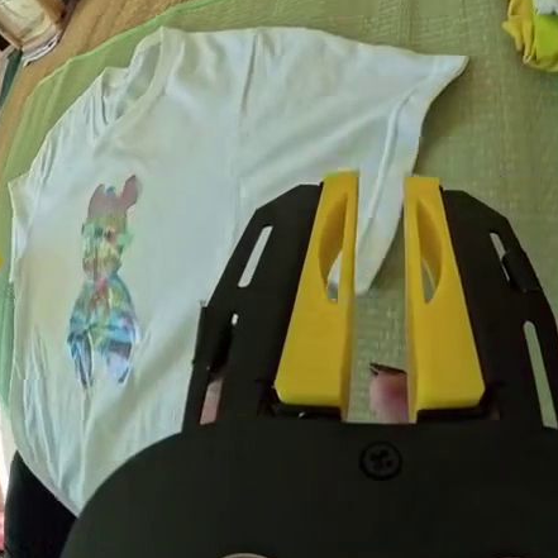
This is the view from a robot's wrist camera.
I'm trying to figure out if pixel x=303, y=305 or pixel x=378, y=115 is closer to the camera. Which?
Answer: Of pixel x=303, y=305 and pixel x=378, y=115, the shallower in depth is pixel x=303, y=305.
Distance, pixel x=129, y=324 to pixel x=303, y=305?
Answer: A string stretched from pixel x=129, y=324 to pixel x=303, y=305 would measure 36.4 cm.
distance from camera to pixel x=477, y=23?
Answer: The depth of pixel x=477, y=23 is 20.6 cm.
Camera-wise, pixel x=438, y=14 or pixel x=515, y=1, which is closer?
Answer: Of the two, pixel x=438, y=14 and pixel x=515, y=1, the one nearest the camera is pixel x=515, y=1.
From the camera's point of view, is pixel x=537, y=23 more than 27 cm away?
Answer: nope
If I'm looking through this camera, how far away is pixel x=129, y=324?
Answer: Pixel x=129, y=324 sits 39.6 cm from the camera.
